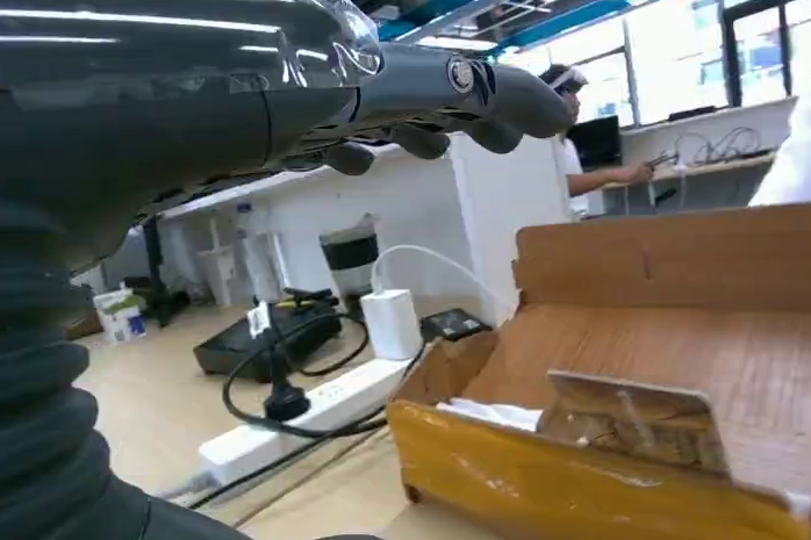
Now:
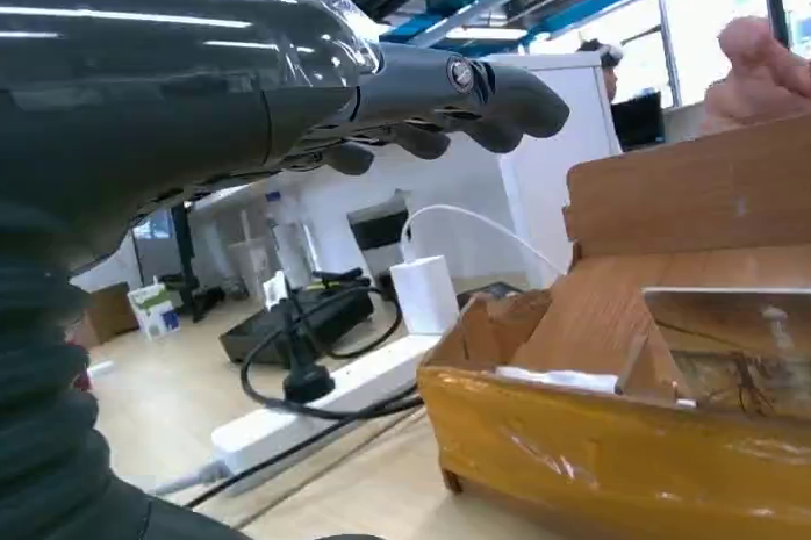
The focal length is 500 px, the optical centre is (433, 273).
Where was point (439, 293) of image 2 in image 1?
[404, 326]
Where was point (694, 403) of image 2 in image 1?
[587, 442]
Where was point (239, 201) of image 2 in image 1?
[210, 210]
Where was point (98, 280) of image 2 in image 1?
hidden
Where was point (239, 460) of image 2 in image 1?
[227, 472]
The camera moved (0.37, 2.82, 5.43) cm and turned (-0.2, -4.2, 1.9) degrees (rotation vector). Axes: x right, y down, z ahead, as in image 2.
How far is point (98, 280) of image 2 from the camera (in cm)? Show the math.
In image 1: hidden, so can't triangulate
Depth by eye ≈ 134.2 cm
